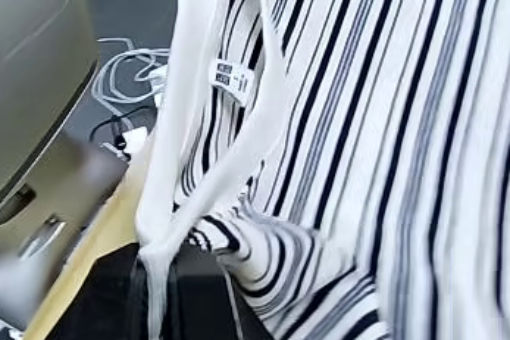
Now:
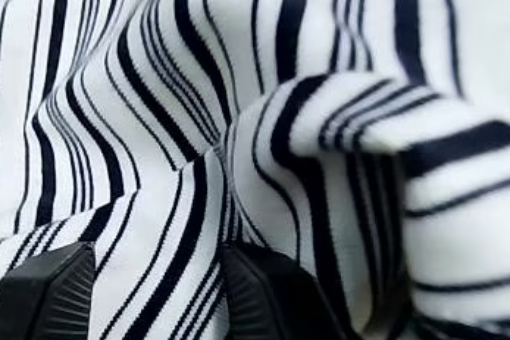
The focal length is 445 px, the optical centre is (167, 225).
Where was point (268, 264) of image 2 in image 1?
on the gripper
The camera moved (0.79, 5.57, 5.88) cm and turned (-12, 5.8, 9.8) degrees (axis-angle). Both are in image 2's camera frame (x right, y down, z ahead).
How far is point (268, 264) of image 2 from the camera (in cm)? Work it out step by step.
In image 1: it moves with the camera, so can't triangulate
Depth ≈ 8.0 cm
